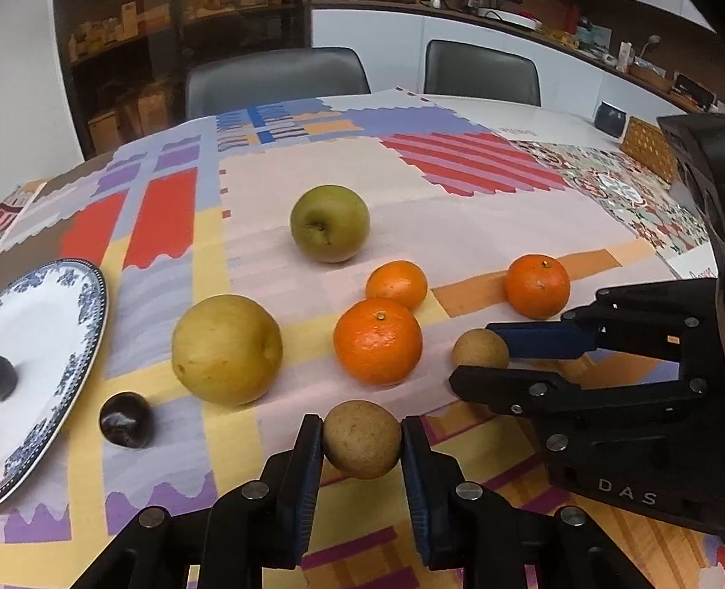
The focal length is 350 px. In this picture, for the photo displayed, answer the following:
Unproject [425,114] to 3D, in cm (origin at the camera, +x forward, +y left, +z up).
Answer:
(51.9, -10.2, 30.1)

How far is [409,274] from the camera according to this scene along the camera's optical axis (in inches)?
7.04

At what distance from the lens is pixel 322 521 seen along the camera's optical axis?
0.376 feet

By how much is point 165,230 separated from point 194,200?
0.05 metres

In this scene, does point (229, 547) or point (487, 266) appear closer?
point (229, 547)

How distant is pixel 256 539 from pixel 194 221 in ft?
0.86

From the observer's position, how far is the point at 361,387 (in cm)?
16.0

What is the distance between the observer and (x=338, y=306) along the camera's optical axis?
19.8 centimetres

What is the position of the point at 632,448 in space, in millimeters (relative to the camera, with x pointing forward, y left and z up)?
(70, -78, -41)

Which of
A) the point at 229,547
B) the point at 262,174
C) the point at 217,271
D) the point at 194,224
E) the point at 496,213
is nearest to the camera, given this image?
the point at 229,547

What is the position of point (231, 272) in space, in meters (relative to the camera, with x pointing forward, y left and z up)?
(0.217, 0.085, 0.016)

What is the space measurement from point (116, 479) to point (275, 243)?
181mm

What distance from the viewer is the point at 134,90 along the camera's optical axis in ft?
3.08

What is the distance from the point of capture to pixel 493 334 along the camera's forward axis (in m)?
0.16

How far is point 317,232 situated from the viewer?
0.664 feet

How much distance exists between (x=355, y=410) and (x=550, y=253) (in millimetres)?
216

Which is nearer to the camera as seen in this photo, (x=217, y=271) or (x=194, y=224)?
(x=217, y=271)

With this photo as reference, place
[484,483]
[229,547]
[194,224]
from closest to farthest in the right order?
[229,547] < [484,483] < [194,224]

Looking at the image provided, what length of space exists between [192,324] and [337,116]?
1.525 ft

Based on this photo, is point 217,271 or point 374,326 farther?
point 217,271

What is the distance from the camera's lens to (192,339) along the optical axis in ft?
0.41

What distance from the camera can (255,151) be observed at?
37.8 centimetres

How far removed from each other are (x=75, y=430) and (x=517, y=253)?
1.021 feet
